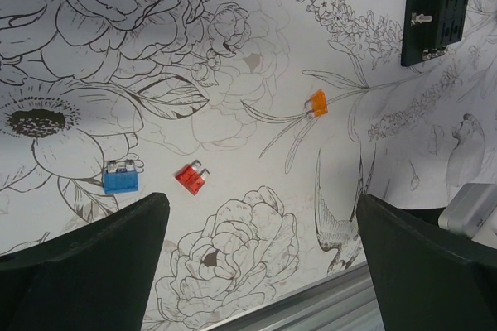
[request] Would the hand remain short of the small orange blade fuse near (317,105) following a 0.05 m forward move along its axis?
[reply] Yes
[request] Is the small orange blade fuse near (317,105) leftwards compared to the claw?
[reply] No
